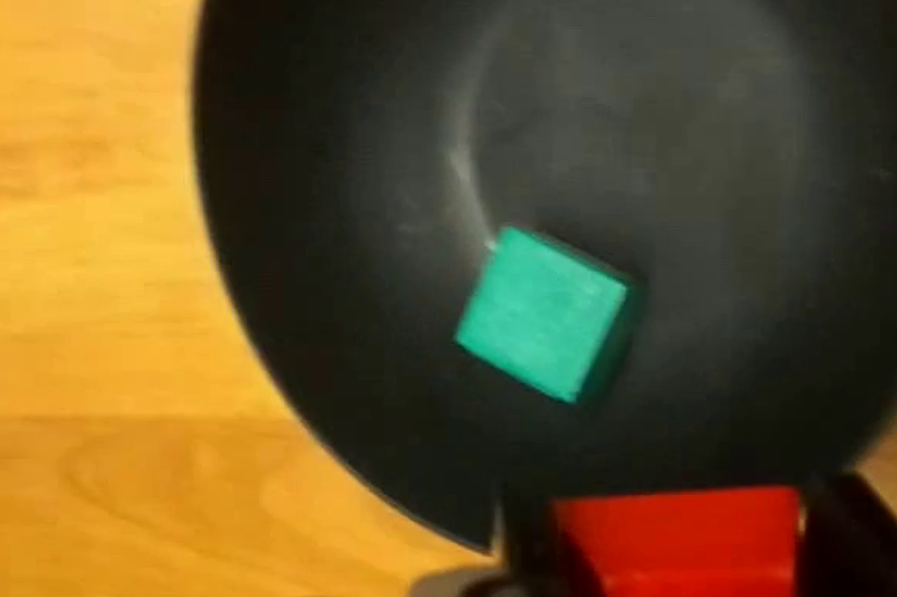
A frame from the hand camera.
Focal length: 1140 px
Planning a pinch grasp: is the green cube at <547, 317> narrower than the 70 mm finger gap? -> yes
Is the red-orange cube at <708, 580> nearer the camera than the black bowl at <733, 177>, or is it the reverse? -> That's the red-orange cube.
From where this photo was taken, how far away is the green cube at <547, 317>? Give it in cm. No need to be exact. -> Depth: 28 cm.
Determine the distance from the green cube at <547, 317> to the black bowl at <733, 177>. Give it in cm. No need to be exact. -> Around 6 cm, point to point.
